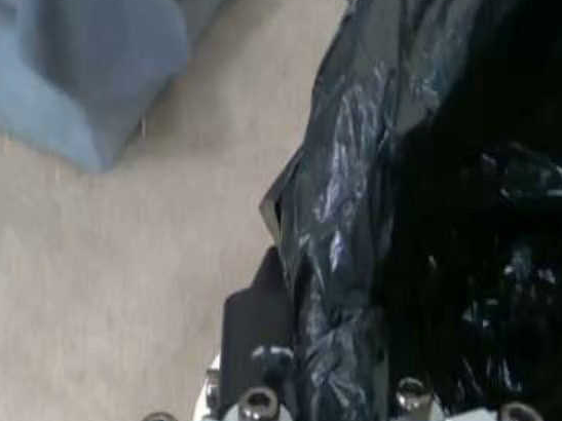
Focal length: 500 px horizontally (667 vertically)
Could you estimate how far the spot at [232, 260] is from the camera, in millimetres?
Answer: Around 579 millimetres.
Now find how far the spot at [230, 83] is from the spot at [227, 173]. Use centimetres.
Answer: I get 13.6 centimetres.
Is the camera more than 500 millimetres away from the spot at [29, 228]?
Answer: Yes.
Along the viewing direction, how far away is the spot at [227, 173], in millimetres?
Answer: Depth: 655 millimetres.
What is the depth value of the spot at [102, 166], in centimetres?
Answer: Maybe 64.5 centimetres.
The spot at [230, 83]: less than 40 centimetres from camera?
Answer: No.
